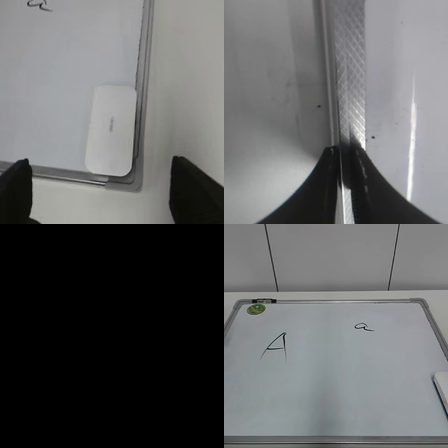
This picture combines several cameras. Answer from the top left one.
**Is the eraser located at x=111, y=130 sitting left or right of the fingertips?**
Right.

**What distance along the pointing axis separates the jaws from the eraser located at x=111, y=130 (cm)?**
23.0 centimetres.

